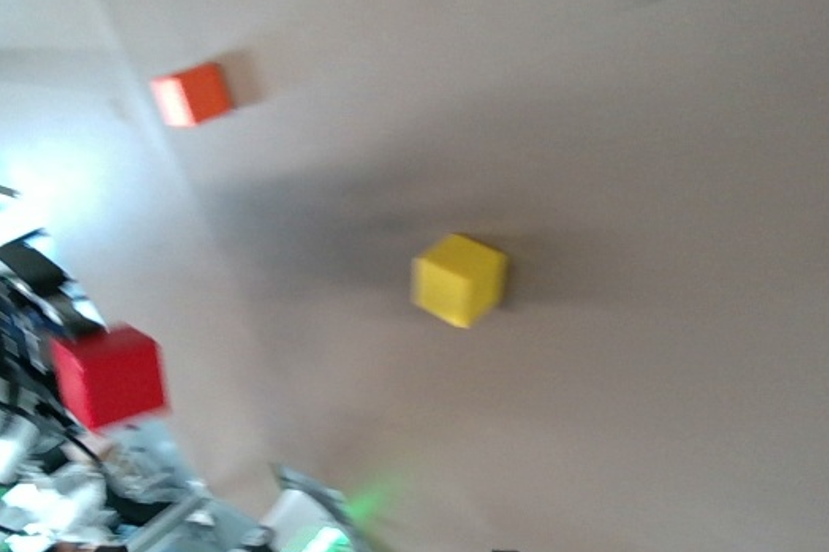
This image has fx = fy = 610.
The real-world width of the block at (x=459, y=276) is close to 7.6 centimetres.
